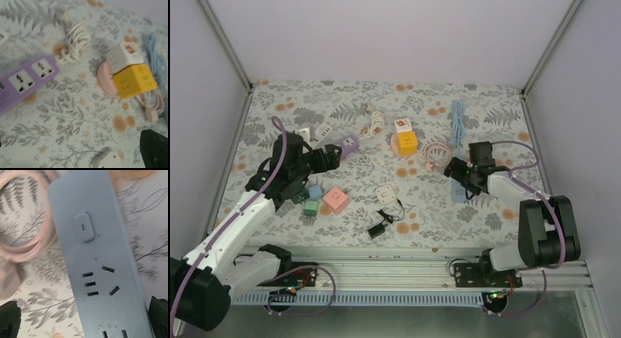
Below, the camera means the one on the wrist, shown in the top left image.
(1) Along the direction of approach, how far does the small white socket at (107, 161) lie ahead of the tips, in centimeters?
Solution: 12.8 cm forward.
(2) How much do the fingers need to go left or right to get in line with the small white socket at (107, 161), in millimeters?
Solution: Approximately 77 mm to the right.
